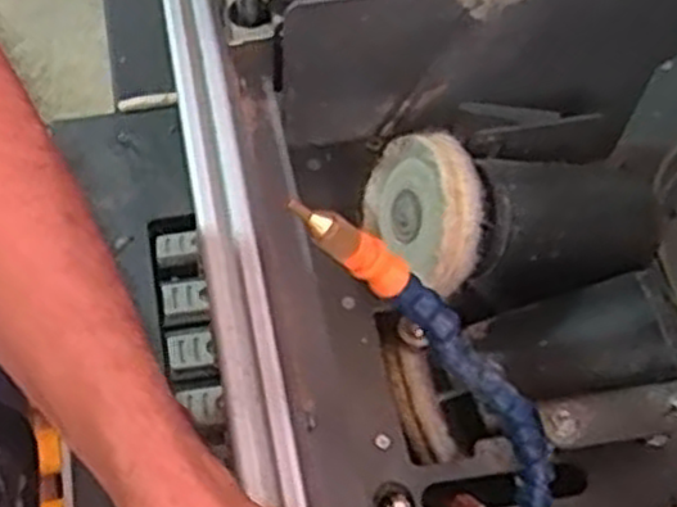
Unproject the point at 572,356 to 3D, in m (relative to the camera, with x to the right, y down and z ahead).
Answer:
(0.138, 0.061, 0.585)

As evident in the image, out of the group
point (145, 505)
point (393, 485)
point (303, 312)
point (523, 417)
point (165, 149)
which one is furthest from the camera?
point (165, 149)

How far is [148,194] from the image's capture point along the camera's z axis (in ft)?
2.214

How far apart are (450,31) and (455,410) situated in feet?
0.814

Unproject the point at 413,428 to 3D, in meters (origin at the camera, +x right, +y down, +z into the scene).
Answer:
(0.045, 0.108, 0.595)

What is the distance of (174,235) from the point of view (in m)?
0.650

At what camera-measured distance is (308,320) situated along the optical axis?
19.41 inches

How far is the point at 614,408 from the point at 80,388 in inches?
13.15

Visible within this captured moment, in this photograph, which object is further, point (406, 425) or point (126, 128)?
point (126, 128)

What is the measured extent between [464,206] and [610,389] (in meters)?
0.143

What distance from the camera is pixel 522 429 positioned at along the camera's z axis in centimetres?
44.9

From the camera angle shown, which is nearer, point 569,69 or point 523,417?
point 523,417

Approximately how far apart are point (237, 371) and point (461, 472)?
0.188 metres

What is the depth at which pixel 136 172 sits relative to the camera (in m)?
0.681

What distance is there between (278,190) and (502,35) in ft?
0.537

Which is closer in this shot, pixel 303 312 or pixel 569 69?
pixel 303 312

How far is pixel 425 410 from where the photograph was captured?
0.600 meters

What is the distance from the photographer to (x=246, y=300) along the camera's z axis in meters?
0.472

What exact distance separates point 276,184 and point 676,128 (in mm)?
365

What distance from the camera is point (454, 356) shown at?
1.326 ft

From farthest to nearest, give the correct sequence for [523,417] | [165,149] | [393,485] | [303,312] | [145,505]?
[165,149] → [393,485] → [303,312] → [523,417] → [145,505]

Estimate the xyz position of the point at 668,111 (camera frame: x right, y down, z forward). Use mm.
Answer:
(254, -112, 764)

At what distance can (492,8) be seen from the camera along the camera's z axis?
1.779 feet
